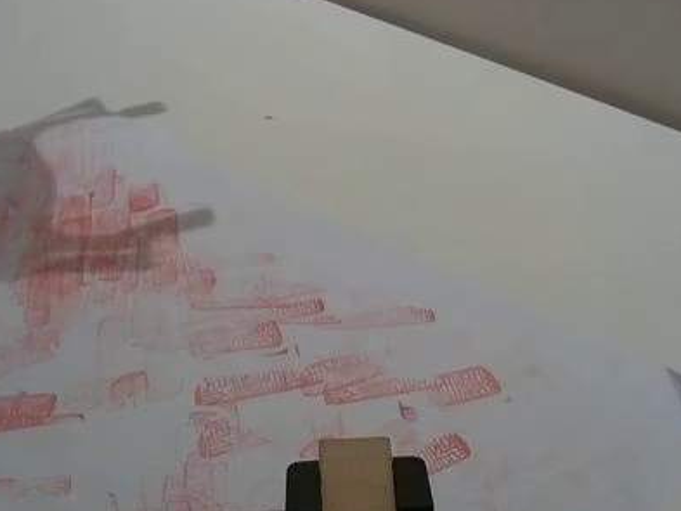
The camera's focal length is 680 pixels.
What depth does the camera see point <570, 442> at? It's about 19.5 centimetres away.
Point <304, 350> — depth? Roughly 22.1 centimetres.
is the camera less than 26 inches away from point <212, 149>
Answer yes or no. Yes
